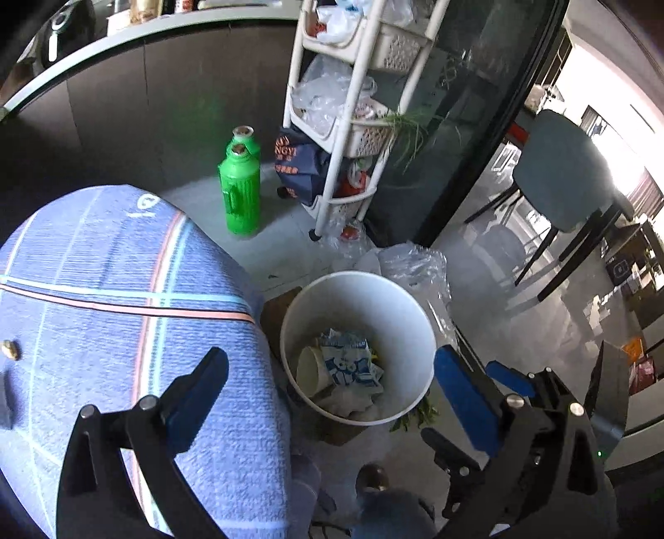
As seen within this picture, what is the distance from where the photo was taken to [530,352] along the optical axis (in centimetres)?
93.4

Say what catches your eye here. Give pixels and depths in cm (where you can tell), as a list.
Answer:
- white round bin (411, 315): 34.5 cm
- paper cup (311, 369): 39.3 cm
- dark chair (560, 178)
- blue-white wrapper (349, 361): 38.7 cm
- blue checked cloth (104, 299)

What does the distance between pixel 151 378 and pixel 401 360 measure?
0.344m

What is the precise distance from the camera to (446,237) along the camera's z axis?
1.212 metres

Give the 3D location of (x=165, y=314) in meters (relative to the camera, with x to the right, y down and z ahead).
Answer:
(-0.130, 0.030, 0.167)

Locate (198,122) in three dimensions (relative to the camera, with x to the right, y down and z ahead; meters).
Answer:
(-0.520, -0.594, 0.755)

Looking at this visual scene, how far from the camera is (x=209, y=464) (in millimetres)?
119

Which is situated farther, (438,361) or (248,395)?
(248,395)

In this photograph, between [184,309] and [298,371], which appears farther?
[298,371]

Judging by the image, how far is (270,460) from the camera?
0.131 m

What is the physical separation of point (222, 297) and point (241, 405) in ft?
0.275

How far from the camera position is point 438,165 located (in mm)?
641

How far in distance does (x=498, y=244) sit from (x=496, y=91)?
1.186 meters

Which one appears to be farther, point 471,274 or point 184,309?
point 471,274

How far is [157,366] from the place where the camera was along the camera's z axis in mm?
145

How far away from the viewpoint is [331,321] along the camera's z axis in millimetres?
422

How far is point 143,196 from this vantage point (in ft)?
0.734

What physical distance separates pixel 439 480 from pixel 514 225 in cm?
179.9
